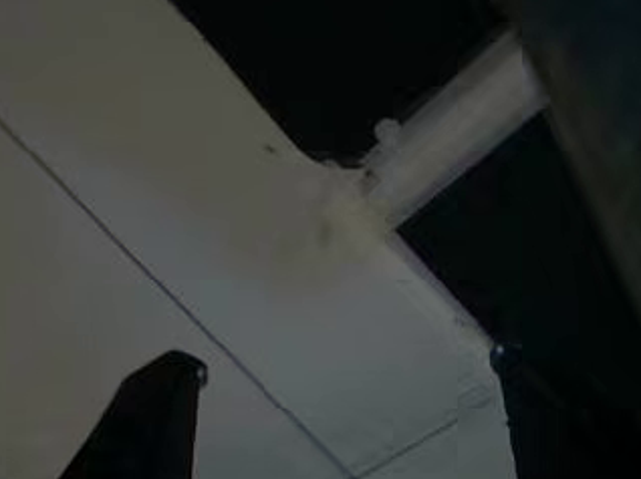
**Question:** Looking at this photo, what's the depth of point <230, 55>?
a. 660 millimetres b. 228 millimetres c. 388 millimetres
**Answer:** a

**Question:** Point <331, 109> closer than 950 millimetres to the lens?
a. Yes b. No
**Answer:** a

**Question:** How much is the distance from point <230, 55> to point <305, 117>?
a. 40 millimetres b. 79 millimetres
**Answer:** b

**Question:** the depth at point <206, 248>?
a. 415 millimetres b. 124 millimetres c. 759 millimetres d. 227 millimetres
**Answer:** c

